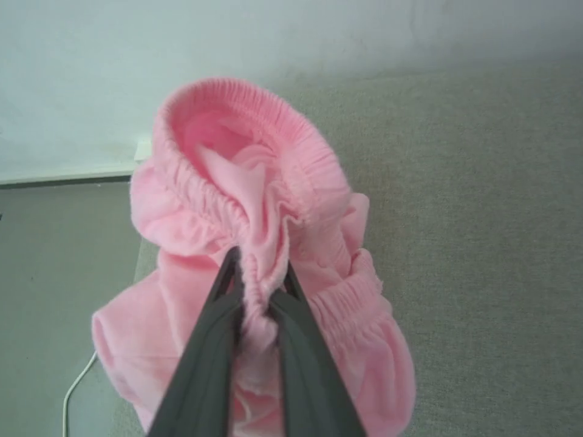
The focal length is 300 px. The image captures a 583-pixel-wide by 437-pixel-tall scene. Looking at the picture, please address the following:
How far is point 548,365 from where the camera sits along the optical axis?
20.6 centimetres

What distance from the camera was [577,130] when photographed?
27.2cm

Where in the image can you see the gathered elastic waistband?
[196,188]

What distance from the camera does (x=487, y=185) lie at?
0.868ft

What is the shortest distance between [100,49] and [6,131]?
0.44m

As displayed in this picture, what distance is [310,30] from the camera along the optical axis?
0.35 meters

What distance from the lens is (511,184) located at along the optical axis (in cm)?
26.1

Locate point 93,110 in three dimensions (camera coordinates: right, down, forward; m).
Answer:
(-0.385, -0.210, 0.542)

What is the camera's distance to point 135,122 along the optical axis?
1.867 ft

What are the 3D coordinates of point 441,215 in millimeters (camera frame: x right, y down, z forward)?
(126, -2, 261)

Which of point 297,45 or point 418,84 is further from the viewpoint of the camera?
point 297,45

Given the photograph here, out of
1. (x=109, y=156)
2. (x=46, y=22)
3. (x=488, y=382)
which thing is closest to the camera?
(x=488, y=382)

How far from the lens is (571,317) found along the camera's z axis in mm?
213

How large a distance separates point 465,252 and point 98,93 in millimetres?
595

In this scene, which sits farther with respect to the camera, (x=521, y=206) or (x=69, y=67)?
(x=69, y=67)

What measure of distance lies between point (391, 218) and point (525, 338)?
124 mm

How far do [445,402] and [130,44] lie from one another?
20.65 inches

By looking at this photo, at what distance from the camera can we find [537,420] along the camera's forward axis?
197mm
